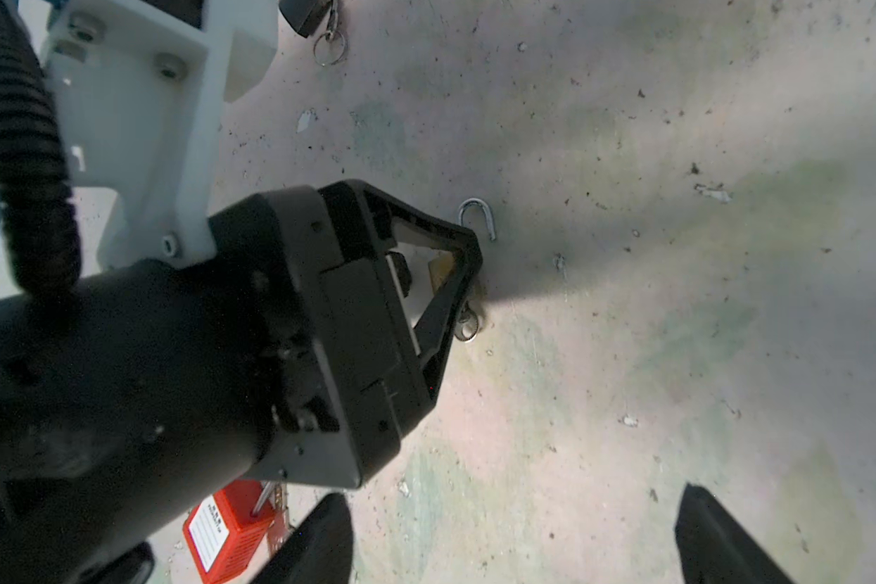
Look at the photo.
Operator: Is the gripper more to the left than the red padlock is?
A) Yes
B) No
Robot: B
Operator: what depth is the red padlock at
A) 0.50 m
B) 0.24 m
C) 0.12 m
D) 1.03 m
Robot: B
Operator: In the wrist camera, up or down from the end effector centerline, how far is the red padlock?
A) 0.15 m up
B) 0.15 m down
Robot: B
